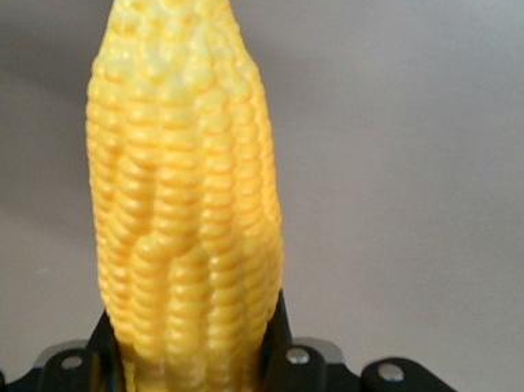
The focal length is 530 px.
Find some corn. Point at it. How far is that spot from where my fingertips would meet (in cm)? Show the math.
Where the fingertips would meet: at (198, 310), depth ≈ 16.4 cm
Corn: at (180, 141), depth ≈ 10.5 cm
Ahead = object depth - fingertip depth = 10.5 - 16.4 = -5.9 cm
Right of the fingertips ≈ 0.0 cm
Down from the fingertips ≈ -5.5 cm
Straight-line distance = √(ahead² + right² + down²) = √((-5.9)² + 0.0² + (-5.5)²) = 8.1 cm
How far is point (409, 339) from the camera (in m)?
0.336
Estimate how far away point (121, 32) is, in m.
0.107
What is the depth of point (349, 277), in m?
0.321
